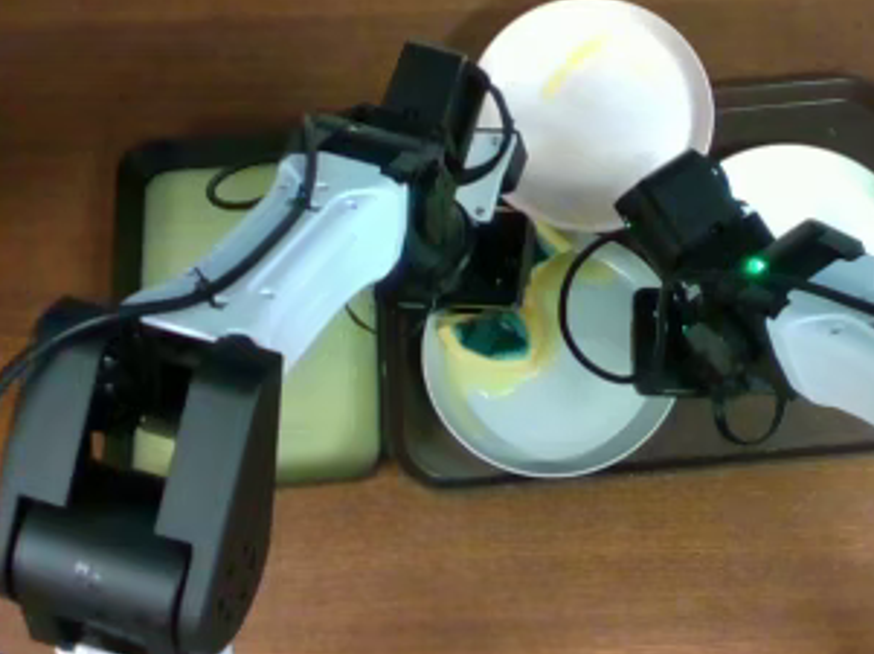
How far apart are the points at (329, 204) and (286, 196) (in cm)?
2.2
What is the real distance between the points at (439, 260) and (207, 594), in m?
0.335
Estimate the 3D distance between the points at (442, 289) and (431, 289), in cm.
0.8
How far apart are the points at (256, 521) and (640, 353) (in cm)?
34.5
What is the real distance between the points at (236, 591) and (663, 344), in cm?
36.6
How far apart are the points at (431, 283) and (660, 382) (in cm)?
15.4
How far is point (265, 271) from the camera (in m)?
0.559
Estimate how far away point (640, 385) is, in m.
0.817
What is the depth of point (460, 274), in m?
0.824
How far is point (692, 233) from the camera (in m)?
0.712
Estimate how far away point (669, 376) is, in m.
0.821
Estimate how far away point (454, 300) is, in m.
0.845
